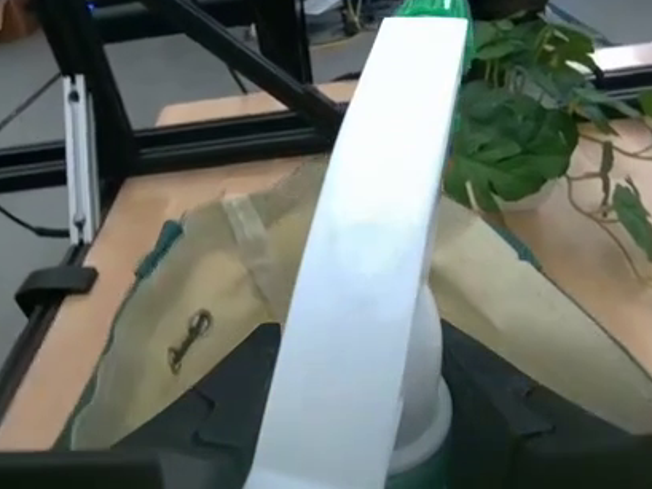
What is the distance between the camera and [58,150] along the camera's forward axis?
0.549 metres

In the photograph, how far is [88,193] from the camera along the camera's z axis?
17.52 inches

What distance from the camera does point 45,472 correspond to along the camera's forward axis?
33 mm

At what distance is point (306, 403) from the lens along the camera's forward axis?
0.061 m

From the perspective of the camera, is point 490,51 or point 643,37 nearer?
point 490,51

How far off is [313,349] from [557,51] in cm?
36.3

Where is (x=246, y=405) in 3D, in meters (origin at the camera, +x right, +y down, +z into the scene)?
(-0.011, 0.021, 0.068)

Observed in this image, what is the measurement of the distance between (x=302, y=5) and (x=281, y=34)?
0.073 meters

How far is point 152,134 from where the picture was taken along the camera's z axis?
54.6 centimetres

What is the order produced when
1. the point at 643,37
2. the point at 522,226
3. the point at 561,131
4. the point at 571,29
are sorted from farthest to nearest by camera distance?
the point at 643,37
the point at 522,226
the point at 571,29
the point at 561,131

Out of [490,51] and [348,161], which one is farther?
[490,51]

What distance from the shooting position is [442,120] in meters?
0.080

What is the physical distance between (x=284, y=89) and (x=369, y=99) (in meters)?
0.409

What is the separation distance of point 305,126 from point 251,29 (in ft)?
1.631

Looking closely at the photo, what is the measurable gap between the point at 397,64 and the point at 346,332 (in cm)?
4.6

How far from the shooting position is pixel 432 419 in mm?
84

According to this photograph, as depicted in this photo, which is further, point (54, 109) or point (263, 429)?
point (54, 109)

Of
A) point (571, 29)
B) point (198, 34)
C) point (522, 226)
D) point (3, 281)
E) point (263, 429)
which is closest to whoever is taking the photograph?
point (263, 429)

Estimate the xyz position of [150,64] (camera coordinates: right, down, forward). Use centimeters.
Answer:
(-111.8, -114.5, 325.9)

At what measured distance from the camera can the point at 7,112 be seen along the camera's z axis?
3134mm

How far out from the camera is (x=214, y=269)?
0.594 feet

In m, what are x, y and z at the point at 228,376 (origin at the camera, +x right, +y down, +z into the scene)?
(-0.014, 0.020, 0.076)

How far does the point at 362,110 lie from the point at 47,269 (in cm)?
38.9
